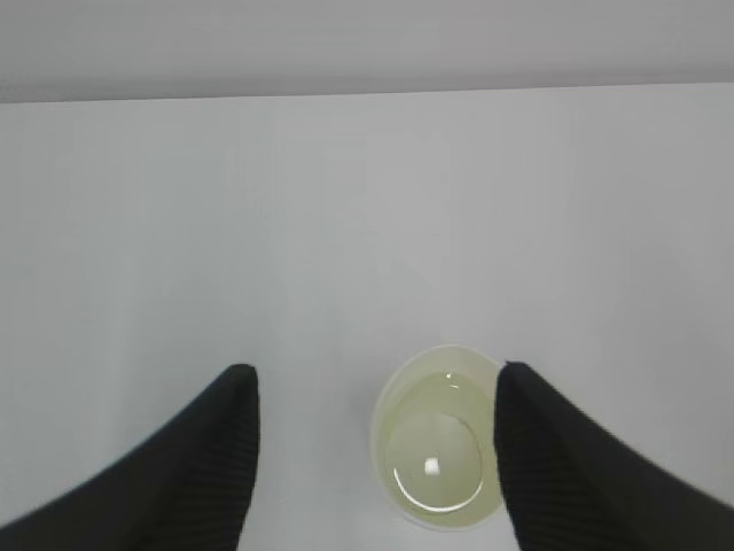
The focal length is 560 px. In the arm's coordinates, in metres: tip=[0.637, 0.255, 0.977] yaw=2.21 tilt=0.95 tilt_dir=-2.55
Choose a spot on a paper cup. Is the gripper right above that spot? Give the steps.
Paper cup: pixel (442, 454)
Where the gripper would land: (344, 541)
Gap right in the picture ≈ 0.052 m
Gap up in the picture ≈ 0.042 m
Picture right, in the arm's axes = (cos(yaw), sin(yaw)) = (cos(2.21), sin(2.21)) = (-0.597, 0.803)
Picture up, in the arm's axes = (-sin(yaw), cos(yaw)) = (-0.803, -0.597)
Move = gap right * picture right + gap up * picture up = 0.052 * (-0.597, 0.803) + 0.042 * (-0.803, -0.597) = (-0.065, 0.017) m
Target = tip + move = (0.637, 0.255) + (-0.065, 0.017) = (0.572, 0.272) m
Distance to move = sqrt((-0.065)^2 + 0.017^2) = 0.067 m
Lined up (within 0.02 m)? 0.067 >= 0.02, so no
